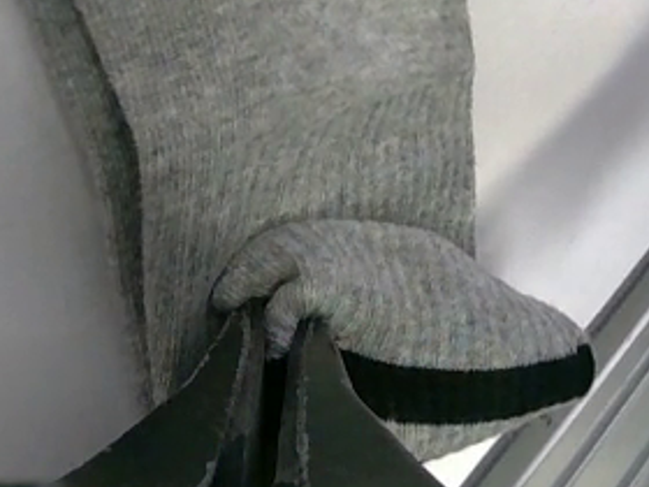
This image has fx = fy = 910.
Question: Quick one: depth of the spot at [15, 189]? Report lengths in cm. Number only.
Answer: 12.6

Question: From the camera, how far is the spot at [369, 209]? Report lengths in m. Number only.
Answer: 0.164

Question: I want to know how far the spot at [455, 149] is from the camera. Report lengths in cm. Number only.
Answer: 17.3

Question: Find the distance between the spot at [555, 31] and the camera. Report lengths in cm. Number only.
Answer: 20.4

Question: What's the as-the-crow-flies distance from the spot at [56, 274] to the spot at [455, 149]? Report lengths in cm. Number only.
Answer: 7.9

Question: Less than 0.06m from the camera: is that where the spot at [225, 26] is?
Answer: no

